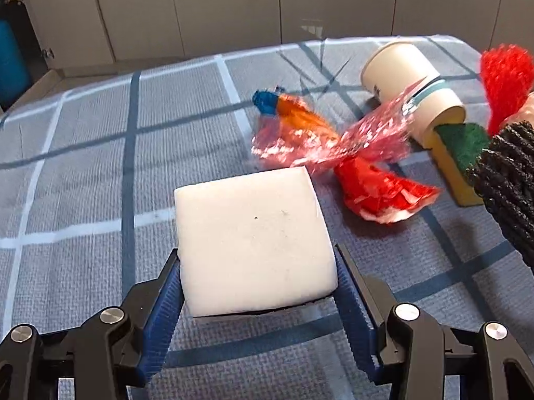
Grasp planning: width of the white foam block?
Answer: 5.5 centimeters
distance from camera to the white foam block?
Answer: 11.3 centimeters
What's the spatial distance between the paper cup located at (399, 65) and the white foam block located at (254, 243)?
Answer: 21.9 centimeters
